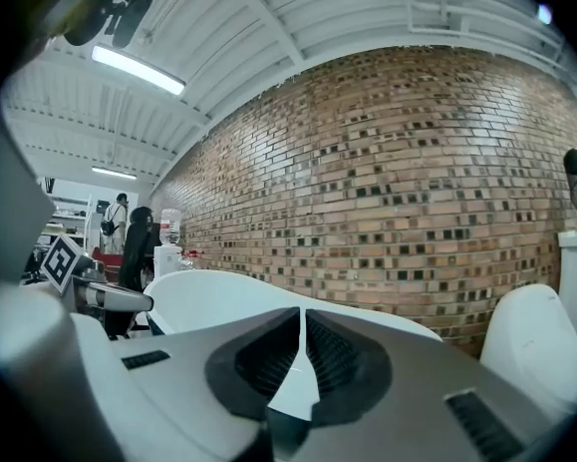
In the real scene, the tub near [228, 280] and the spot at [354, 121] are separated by 138 centimetres, point to point.
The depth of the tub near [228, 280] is 103 centimetres.
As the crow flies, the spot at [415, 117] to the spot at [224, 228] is 166 centimetres.
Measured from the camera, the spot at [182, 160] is 255 centimetres away.
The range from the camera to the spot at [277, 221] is 102 centimetres.
